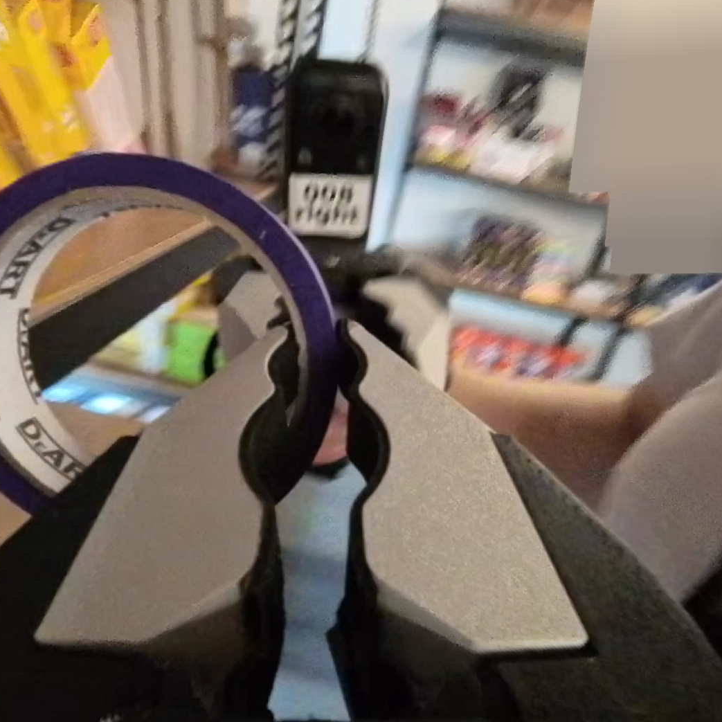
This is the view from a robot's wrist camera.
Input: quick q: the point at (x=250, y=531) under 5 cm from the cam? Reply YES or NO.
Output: NO
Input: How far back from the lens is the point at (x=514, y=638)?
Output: Depth: 6.5 cm.
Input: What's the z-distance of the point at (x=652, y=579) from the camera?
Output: Its depth is about 7.3 cm.
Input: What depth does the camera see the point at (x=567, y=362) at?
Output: About 309.1 cm from the camera.
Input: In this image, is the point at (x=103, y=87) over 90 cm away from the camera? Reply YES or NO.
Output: NO
